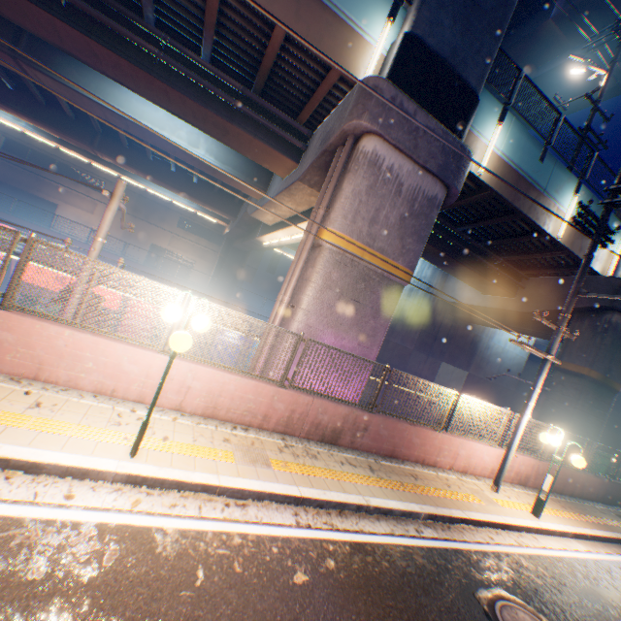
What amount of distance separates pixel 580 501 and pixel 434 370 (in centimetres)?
1190

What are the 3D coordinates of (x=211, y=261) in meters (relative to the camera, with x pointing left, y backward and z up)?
(15.20, -47.47, 7.49)

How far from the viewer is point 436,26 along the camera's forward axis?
866cm

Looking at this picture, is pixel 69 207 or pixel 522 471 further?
pixel 69 207

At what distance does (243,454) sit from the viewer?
5531 millimetres

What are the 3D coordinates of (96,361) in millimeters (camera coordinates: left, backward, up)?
(3736, -5422, -890)

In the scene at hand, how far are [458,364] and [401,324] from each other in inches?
259

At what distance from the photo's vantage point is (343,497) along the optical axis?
5.46 m

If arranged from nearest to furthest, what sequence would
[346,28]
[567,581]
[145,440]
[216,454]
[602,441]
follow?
[145,440] < [216,454] < [567,581] < [346,28] < [602,441]

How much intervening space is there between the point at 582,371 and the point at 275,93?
17252mm

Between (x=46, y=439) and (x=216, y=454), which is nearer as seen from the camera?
(x=46, y=439)

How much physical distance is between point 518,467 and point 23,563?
40.6 ft

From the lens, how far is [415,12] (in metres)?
8.51

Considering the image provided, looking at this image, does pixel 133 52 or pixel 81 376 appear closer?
pixel 81 376

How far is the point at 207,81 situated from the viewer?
33.4 ft

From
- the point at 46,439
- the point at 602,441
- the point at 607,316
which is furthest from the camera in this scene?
the point at 602,441

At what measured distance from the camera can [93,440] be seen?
4359 mm

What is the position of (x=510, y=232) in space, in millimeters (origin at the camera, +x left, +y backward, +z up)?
(-9055, -14031, 3530)

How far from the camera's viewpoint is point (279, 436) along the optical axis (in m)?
6.80

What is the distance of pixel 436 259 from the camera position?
16.5 metres

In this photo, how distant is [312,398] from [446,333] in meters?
18.9

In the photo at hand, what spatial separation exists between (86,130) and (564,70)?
109 ft

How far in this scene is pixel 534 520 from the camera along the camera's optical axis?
26.0 feet
